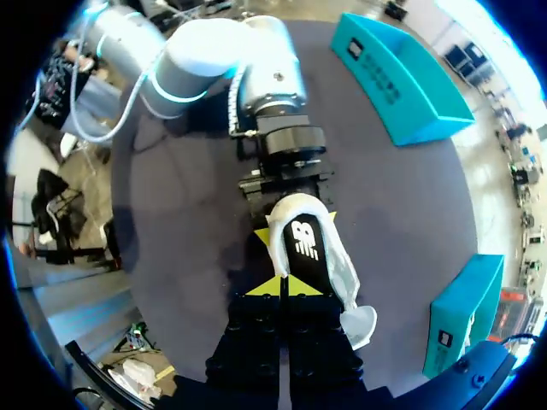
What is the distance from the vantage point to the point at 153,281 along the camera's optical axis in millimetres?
253

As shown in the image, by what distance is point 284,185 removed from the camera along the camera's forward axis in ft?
0.807

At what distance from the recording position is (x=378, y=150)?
1.072 ft

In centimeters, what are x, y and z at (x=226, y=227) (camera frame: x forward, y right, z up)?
(28.1, -9.7, -2.9)

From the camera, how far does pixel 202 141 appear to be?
0.292 m

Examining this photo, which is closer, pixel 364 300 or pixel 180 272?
pixel 180 272

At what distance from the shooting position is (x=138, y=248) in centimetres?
25.6

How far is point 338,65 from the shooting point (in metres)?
0.349

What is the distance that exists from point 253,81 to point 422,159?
41.6 cm

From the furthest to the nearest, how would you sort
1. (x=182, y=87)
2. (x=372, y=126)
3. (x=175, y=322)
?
1. (x=372, y=126)
2. (x=175, y=322)
3. (x=182, y=87)

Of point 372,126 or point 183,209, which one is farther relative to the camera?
point 372,126

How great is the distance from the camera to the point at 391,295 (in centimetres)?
29.6

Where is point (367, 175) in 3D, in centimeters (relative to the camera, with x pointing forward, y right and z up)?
(31.7, 15.8, 6.6)

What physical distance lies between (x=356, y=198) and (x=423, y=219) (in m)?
0.191

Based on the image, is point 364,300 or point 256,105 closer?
point 256,105

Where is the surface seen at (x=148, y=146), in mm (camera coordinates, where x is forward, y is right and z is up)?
(278, -287, 133)

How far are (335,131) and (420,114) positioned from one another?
18.0 centimetres

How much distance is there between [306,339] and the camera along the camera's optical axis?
0.200 feet

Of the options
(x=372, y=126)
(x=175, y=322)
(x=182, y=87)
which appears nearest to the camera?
(x=182, y=87)

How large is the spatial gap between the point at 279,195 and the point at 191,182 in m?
0.162

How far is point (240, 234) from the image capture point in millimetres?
282

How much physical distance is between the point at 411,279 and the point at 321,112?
408mm

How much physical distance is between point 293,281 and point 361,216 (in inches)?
9.57
